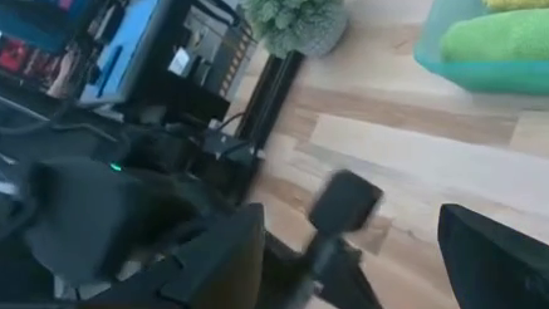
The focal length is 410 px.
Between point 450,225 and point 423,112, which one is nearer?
point 450,225

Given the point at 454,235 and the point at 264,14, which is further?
the point at 264,14

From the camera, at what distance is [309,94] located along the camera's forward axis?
1.948 feet

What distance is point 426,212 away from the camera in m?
0.37

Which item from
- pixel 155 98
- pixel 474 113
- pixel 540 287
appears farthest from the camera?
pixel 155 98

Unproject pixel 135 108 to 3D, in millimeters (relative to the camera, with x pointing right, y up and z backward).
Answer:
(-315, 104, -955)

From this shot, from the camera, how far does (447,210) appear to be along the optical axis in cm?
9.8

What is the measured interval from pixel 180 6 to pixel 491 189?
83.0 cm

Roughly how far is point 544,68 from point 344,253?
0.19 m

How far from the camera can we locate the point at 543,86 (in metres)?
0.30

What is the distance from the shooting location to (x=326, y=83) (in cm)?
57.0

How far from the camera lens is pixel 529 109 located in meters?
0.32

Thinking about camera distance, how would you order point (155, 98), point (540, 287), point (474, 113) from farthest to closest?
point (155, 98), point (474, 113), point (540, 287)

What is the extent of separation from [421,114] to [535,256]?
0.37 meters

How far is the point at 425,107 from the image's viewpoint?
41.3 centimetres

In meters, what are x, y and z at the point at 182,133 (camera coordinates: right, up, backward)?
(-0.129, 0.030, -0.595)

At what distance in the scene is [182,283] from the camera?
65 millimetres

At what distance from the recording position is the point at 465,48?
1.090ft

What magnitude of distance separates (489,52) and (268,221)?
35.2 cm

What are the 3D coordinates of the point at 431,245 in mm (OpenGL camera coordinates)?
(139, -81, -351)

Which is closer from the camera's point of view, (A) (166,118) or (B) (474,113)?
(B) (474,113)

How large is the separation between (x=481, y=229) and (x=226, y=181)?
0.56 metres

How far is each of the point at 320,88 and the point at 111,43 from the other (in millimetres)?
887
